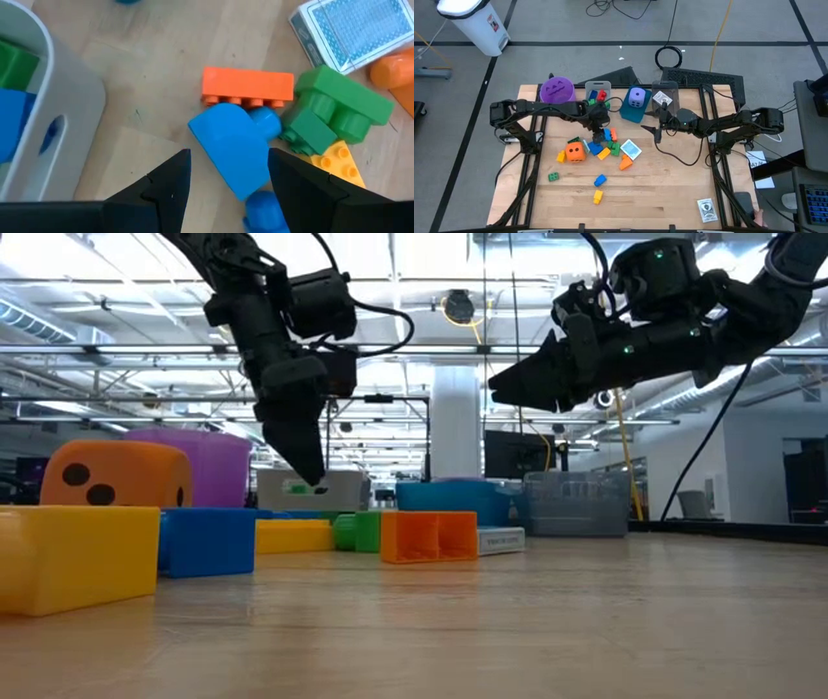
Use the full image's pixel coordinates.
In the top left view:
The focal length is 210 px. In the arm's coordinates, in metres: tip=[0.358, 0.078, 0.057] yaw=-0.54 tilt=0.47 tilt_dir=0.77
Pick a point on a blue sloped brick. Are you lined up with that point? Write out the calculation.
Blue sloped brick: at (234, 149)
Where the gripper would land: (219, 152)
Offset right in the image ≈ 0.011 m
Offset up in the image ≈ 0.002 m
Image right, in the arm's axes = (cos(yaw), sin(yaw)) = (cos(-0.54), sin(-0.54)) = (0.858, -0.514)
Image up, in the arm's axes = (-sin(yaw), cos(yaw)) = (0.514, 0.858)
Move = offset right × image right + offset up × image up = 0.011 × (0.858, -0.514) + 0.002 × (0.514, 0.858) = (0.010, -0.004) m
Target = tip + move = (0.358, 0.078) + (0.010, -0.004) = (0.368, 0.074) m
Length of the move = √(0.010² + (-0.004)²) = 0.011 m
Lined up (within 0.02 m)? 0.011 < 0.02, so yes
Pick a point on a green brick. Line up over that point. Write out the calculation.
Green brick: at (333, 108)
Where the gripper would land: (219, 152)
Offset right in the image ≈ 0.087 m
Offset up in the image ≈ 0.031 m
Image right, in the arm's axes = (cos(yaw), sin(yaw)) = (cos(-0.54), sin(-0.54)) = (0.858, -0.514)
Image up, in the arm's axes = (-sin(yaw), cos(yaw)) = (0.514, 0.858)
Move = offset right × image right + offset up × image up = 0.087 × (0.858, -0.514) + 0.031 × (0.514, 0.858) = (0.091, -0.018) m
Target = tip + move = (0.358, 0.078) + (0.091, -0.018) = (0.449, 0.060) m
Length of the move = √(0.091² + (-0.018)²) = 0.093 m
Lined up already (within 0.02 m)? 0.093 ≥ 0.02, so no
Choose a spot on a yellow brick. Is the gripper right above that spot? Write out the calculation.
Yellow brick: at (336, 164)
Where the gripper would land: (219, 152)
Offset right in the image ≈ 0.091 m
Offset up in the image ≈ -0.011 m
Image right, in the arm's axes = (cos(yaw), sin(yaw)) = (cos(-0.54), sin(-0.54)) = (0.858, -0.514)
Image up, in the arm's axes = (-sin(yaw), cos(yaw)) = (0.514, 0.858)
Move = offset right × image right + offset up × image up = 0.091 × (0.858, -0.514) + (-0.011) × (0.514, 0.858) = (0.072, -0.056) m
Target = tip + move = (0.358, 0.078) + (0.072, -0.056) = (0.430, 0.022) m
Length of the move = √(0.072² + (-0.056)²) = 0.091 m
Lined up (within 0.02 m)? 0.091 ≥ 0.02, so no
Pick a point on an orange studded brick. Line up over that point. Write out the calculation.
Orange studded brick: at (246, 86)
Where the gripper would land: (219, 152)
Offset right in the image ≈ 0.020 m
Offset up in the image ≈ 0.044 m
Image right, in the arm's axes = (cos(yaw), sin(yaw)) = (cos(-0.54), sin(-0.54)) = (0.858, -0.514)
Image up, in the arm's axes = (-sin(yaw), cos(yaw)) = (0.514, 0.858)
Move = offset right × image right + offset up × image up = 0.020 × (0.858, -0.514) + 0.044 × (0.514, 0.858) = (0.040, 0.027) m
Target = tip + move = (0.358, 0.078) + (0.040, 0.027) = (0.398, 0.105) m
Length of the move = √(0.040² + 0.027²) = 0.048 m
Lined up already (within 0.02 m)? 0.048 ≥ 0.02, so no
